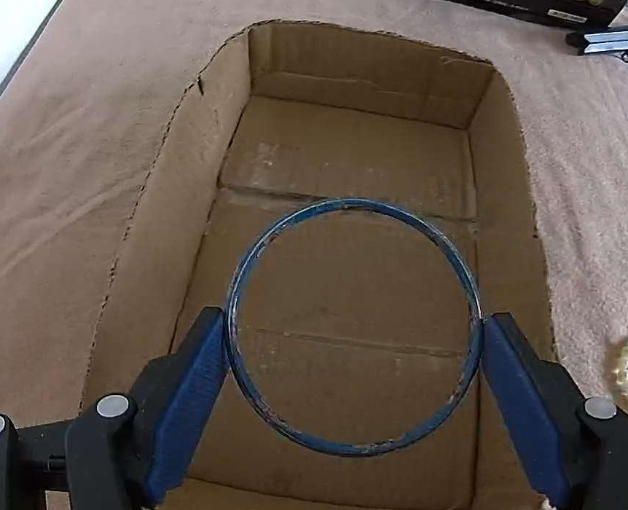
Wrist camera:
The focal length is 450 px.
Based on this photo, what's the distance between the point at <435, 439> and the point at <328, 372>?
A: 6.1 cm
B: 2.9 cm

A

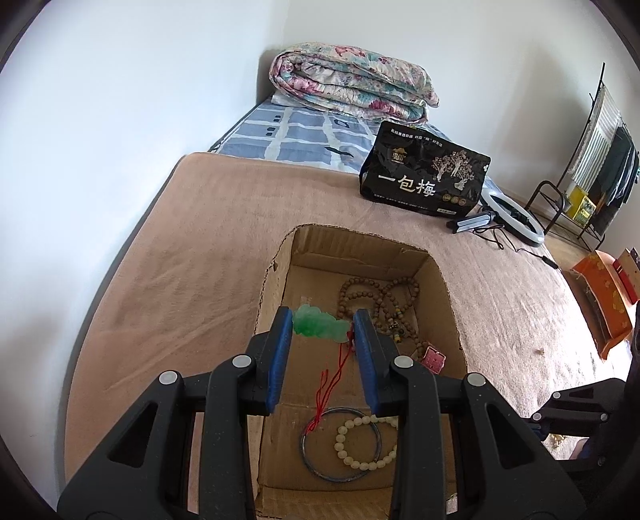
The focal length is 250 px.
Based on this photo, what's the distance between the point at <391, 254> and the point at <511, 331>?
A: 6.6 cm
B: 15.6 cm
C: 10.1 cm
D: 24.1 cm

D

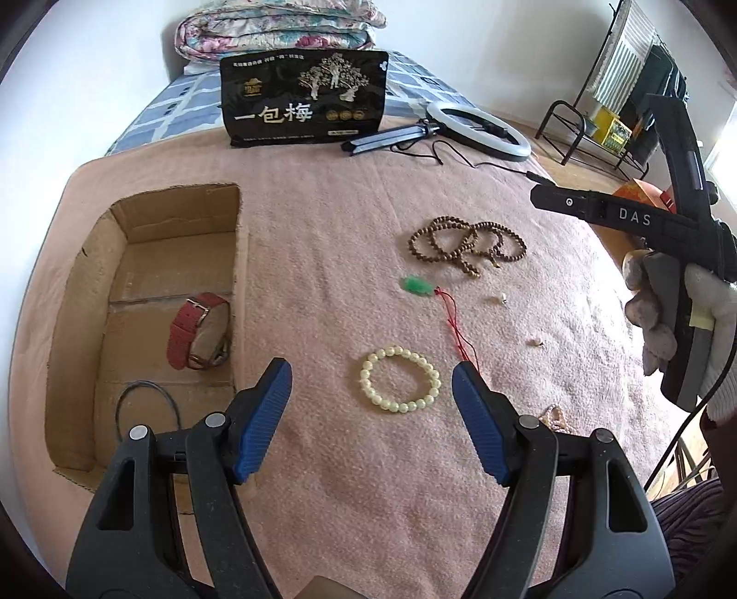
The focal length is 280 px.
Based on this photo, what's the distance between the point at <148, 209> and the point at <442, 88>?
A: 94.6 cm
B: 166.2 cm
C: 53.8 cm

A

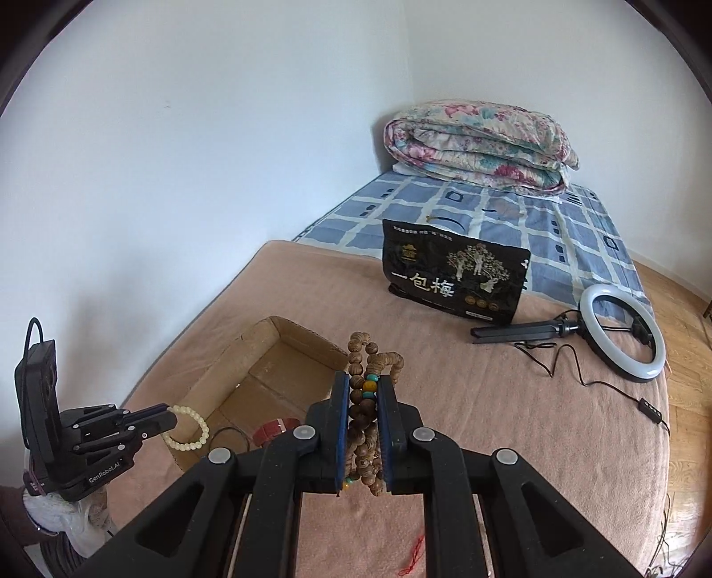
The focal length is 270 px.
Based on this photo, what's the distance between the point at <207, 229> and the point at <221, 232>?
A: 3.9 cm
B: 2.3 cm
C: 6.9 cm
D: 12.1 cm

A

